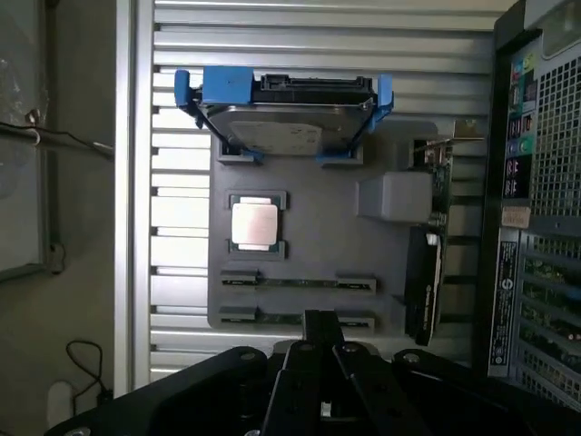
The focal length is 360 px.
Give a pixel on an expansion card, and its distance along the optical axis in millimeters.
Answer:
[427,282], 271 millimeters

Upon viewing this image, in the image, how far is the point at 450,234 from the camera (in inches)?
13.70

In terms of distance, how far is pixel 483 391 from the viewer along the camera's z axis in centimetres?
8.7

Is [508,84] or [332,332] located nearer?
[332,332]

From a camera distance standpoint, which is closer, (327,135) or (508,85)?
(327,135)

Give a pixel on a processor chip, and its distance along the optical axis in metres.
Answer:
[256,223], 0.331 metres

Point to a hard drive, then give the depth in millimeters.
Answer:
(286, 118), 210 millimeters

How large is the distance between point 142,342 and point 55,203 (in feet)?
3.42

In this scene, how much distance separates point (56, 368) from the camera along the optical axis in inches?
47.92

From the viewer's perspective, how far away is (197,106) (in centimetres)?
20.3

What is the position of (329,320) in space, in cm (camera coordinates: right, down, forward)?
(1.6, 3.9, 14.3)

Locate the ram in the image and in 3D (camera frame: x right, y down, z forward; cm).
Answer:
(264,319), at (-2.5, 9.5, 35.0)

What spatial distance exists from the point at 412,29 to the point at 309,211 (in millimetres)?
200

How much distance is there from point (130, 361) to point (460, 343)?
1.101ft

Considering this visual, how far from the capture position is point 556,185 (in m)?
0.26

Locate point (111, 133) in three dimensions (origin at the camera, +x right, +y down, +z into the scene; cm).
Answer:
(-57.8, -28.5, 114.8)

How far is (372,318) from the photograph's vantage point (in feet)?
1.07

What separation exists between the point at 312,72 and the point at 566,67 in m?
0.20

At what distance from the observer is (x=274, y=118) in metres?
0.21

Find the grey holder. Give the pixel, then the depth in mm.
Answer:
(309, 236), 344 mm

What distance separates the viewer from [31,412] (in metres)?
1.23
